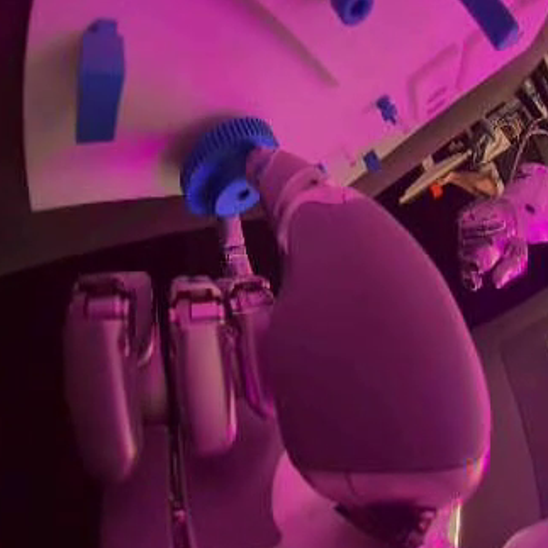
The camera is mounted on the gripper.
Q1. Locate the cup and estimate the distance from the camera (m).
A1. No cup in view, so I can't say.

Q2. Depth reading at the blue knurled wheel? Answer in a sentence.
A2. The blue knurled wheel sits about 0.114 metres away.

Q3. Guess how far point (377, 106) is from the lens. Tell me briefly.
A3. 0.163 metres.

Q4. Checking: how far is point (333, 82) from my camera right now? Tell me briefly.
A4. 0.114 metres from the camera.

